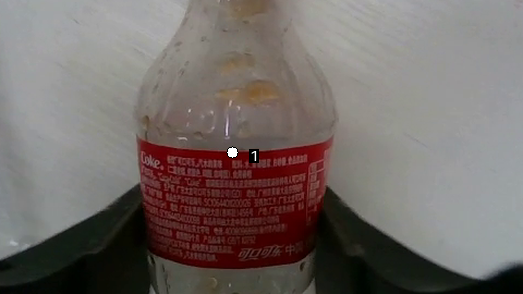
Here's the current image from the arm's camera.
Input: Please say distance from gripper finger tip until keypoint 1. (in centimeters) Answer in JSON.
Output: {"answer_cm": 4.7}
